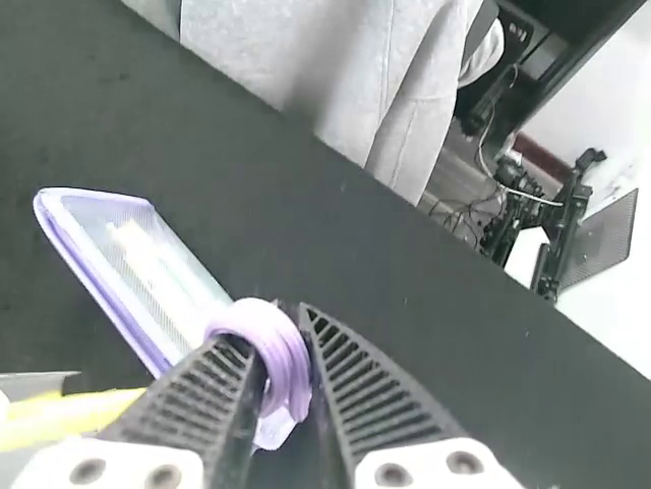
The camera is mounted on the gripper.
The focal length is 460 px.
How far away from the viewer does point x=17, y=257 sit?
35 centimeters

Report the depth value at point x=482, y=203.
162 centimeters

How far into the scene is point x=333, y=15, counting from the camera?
46 centimeters

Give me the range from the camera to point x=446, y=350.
42 centimeters

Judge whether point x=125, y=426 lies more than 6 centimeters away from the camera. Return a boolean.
true

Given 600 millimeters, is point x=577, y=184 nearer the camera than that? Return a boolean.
false

